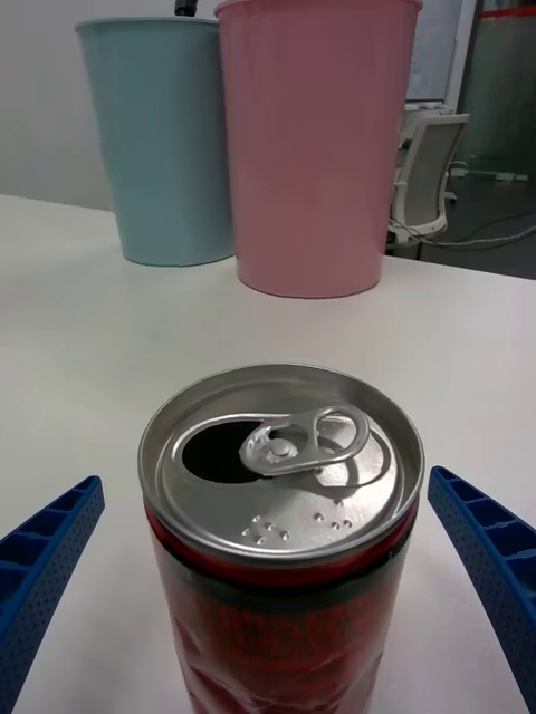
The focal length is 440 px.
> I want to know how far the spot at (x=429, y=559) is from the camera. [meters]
0.173
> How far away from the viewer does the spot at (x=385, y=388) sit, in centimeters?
27.6
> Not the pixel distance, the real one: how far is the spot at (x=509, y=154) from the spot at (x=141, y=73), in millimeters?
7023
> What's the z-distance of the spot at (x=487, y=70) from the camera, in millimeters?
5726
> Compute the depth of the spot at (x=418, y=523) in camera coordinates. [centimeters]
18.8
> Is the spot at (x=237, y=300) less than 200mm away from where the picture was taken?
no
